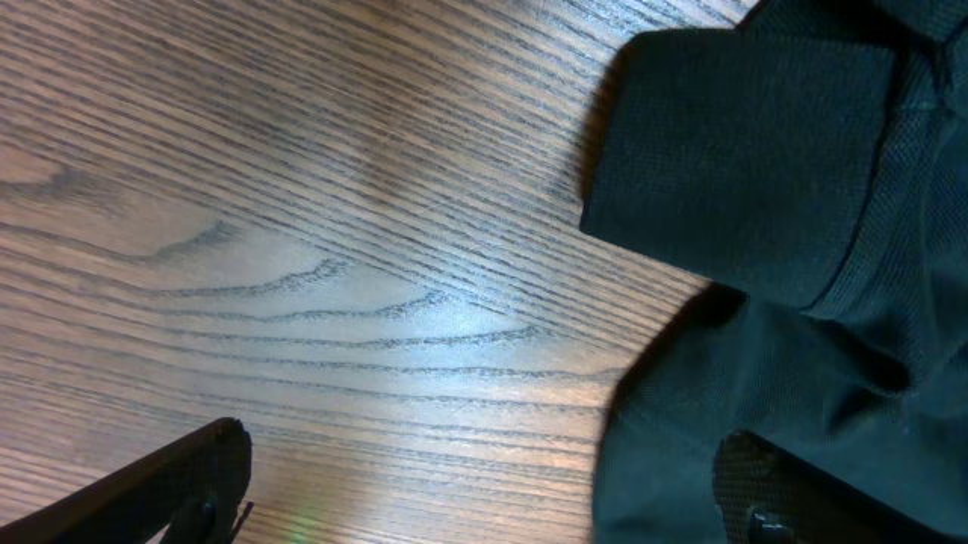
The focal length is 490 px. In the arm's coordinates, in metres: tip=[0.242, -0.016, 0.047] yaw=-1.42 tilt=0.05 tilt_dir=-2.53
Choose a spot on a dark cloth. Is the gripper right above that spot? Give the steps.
Dark cloth: at (781, 174)
Going straight down, the gripper lands at: (480, 293)
Offset right in the image ~ 0.068 m
Offset up in the image ~ 0.043 m
Image right, in the arm's axes = (cos(yaw), sin(yaw)) = (cos(-1.42), sin(-1.42)) = (0.150, -0.989)
Image up, in the arm's axes = (-sin(yaw), cos(yaw)) = (0.989, 0.150)
Move = offset right * image right + offset up * image up = 0.068 * (0.150, -0.989) + 0.043 * (0.989, 0.150) = (0.053, -0.061) m
Target = tip + move = (0.242, -0.016) + (0.053, -0.061) = (0.295, -0.077) m
Length of the move = sqrt(0.053**2 + (-0.061)**2) = 0.081 m
Lined up (within 0.02 m)? 0.081 >= 0.02, so no
